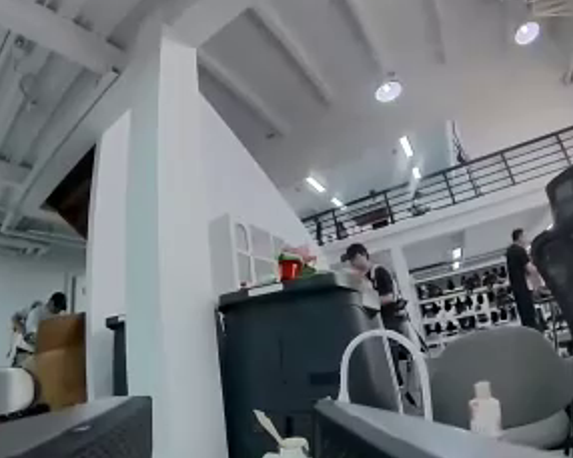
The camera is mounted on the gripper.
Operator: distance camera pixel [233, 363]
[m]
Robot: 1.00 m
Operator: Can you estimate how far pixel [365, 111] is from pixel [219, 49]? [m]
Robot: 3.23 m
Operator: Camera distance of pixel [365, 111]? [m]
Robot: 6.31 m
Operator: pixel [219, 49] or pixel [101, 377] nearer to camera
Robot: Pixel [101, 377]
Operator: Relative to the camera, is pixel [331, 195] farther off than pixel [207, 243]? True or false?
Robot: True
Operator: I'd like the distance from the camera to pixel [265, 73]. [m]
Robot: 5.60 m
